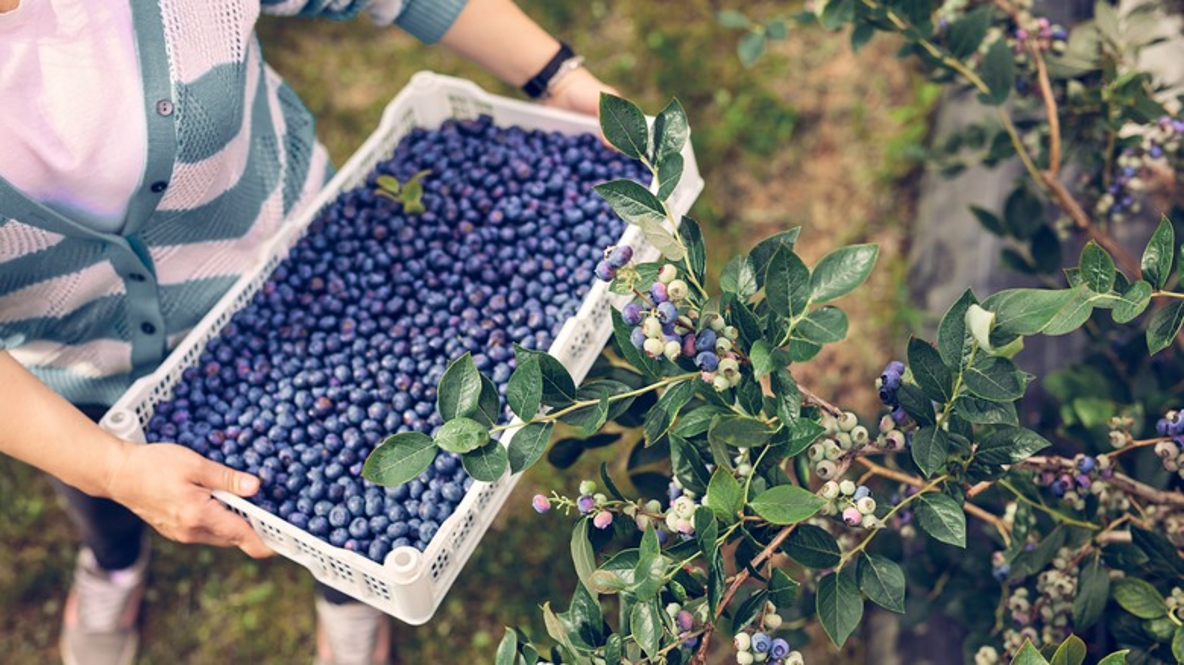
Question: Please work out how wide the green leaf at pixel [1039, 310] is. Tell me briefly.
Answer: Just about 2.8 cm.

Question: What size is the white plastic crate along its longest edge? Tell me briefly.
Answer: About 41.4 cm.

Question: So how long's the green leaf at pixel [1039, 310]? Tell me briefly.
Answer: Approximately 6.7 cm.

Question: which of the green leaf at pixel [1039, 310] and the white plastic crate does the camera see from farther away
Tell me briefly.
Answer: The more distant is the white plastic crate.

